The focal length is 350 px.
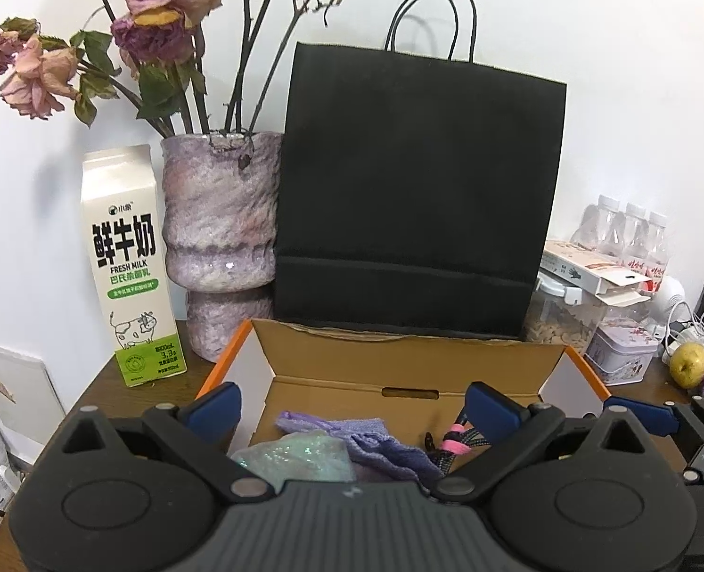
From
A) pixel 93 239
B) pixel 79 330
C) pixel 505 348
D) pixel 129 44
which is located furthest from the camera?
pixel 79 330

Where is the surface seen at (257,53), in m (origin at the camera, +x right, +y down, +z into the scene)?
(-0.109, -0.270, 0.331)

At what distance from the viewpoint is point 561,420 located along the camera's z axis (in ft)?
0.26

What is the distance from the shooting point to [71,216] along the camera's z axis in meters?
0.40

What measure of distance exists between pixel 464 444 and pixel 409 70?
302 millimetres

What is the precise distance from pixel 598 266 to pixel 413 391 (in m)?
0.24

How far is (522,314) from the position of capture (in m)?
0.32

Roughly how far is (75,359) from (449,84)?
0.72 metres

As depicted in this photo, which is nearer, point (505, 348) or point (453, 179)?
point (453, 179)

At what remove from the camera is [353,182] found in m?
0.29

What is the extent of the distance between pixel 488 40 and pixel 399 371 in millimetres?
397

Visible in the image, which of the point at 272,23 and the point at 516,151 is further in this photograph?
the point at 272,23

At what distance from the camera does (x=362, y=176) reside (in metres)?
0.29

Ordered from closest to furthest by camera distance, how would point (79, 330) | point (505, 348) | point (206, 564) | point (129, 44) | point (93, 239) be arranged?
point (206, 564) < point (129, 44) < point (93, 239) < point (505, 348) < point (79, 330)

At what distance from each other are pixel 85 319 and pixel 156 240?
34.8 cm

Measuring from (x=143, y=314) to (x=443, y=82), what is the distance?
0.34 metres

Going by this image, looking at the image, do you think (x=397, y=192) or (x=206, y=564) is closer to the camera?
(x=206, y=564)

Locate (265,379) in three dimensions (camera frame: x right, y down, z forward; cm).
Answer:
(-8.2, 8.8, 31.8)

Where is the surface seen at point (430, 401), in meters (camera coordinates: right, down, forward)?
(0.079, 0.114, 0.330)

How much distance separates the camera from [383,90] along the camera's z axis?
0.870ft

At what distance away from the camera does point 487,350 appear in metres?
0.31

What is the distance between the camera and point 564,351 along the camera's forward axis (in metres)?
0.31

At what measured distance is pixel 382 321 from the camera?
0.34m
